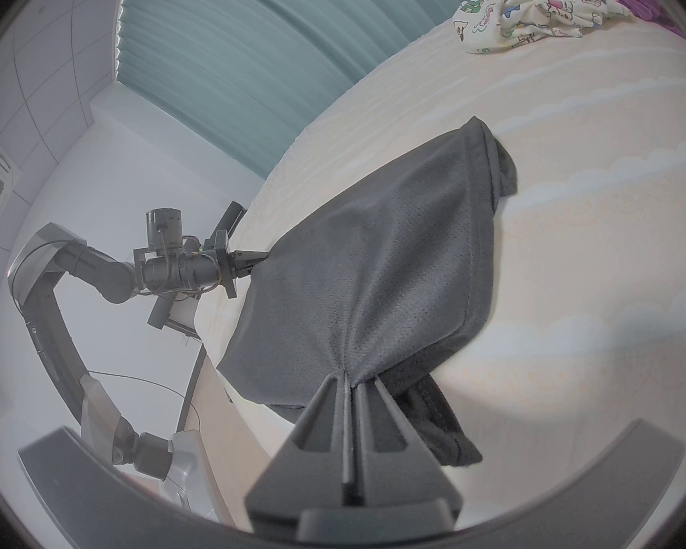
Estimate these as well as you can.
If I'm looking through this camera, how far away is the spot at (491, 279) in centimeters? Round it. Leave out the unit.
8
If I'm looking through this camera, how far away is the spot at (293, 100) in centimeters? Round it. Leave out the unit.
136
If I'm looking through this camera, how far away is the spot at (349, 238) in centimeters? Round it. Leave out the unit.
15
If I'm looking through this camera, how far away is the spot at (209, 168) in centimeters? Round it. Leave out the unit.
197
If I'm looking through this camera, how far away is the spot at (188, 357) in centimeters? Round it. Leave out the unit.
196
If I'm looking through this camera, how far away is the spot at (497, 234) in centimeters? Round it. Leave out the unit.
9
